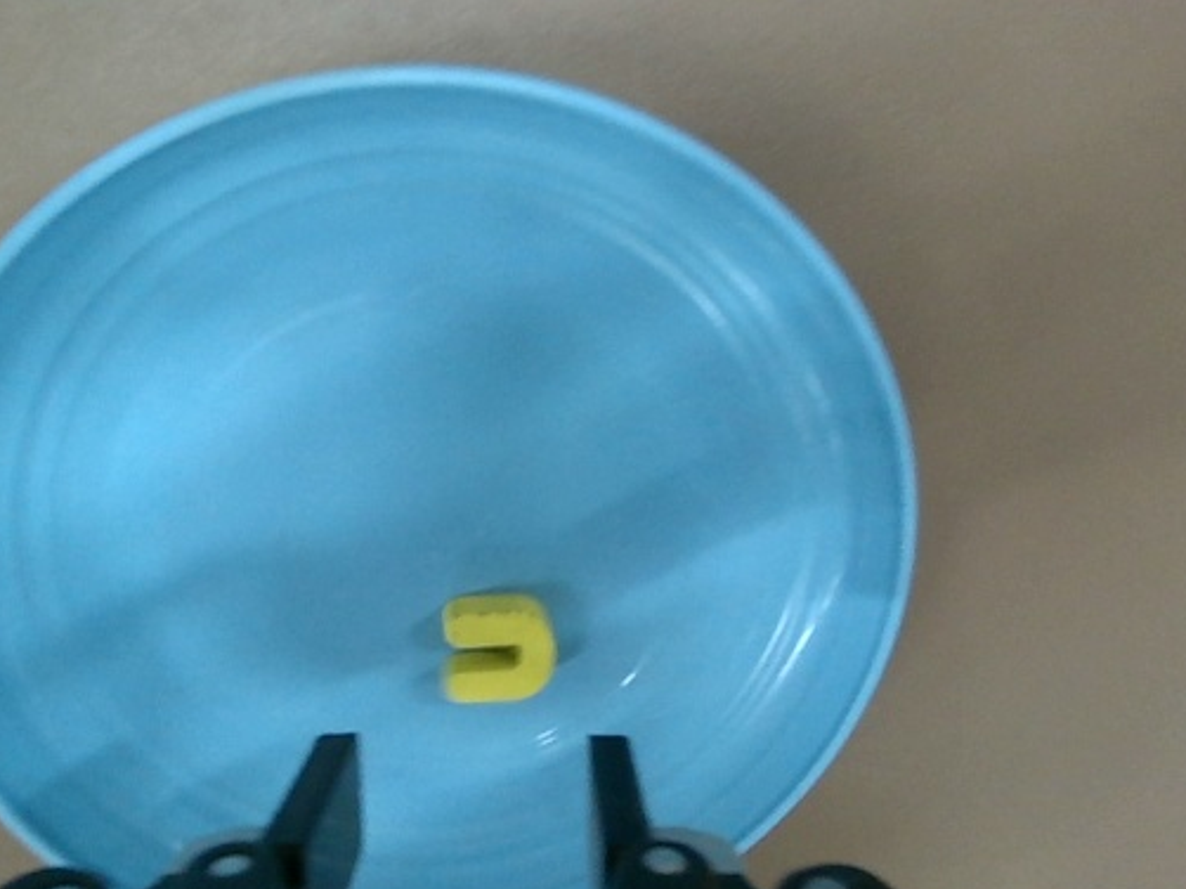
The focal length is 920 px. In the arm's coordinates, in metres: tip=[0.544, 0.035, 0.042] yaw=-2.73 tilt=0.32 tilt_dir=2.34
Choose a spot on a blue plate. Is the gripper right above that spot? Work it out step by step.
Blue plate: pixel (124, 452)
Where the gripper would land: (461, 664)
Offset right in the picture ≈ -0.063 m
Offset up in the picture ≈ 0.050 m
Picture right, in the arm's axes = (cos(yaw), sin(yaw)) = (cos(-2.73), sin(-2.73)) = (-0.916, -0.400)
Picture up, in the arm's axes = (-sin(yaw), cos(yaw)) = (0.400, -0.916)
Move = offset right × picture right + offset up × picture up = -0.063 × (-0.916, -0.400) + 0.050 × (0.400, -0.916) = (0.078, -0.021) m
Target = tip + move = (0.544, 0.035) + (0.078, -0.021) = (0.622, 0.014) m
Length of the move = √(0.078² + (-0.021)²) = 0.081 m
Lined up (within 0.02 m)? 0.081 ≥ 0.02, so no
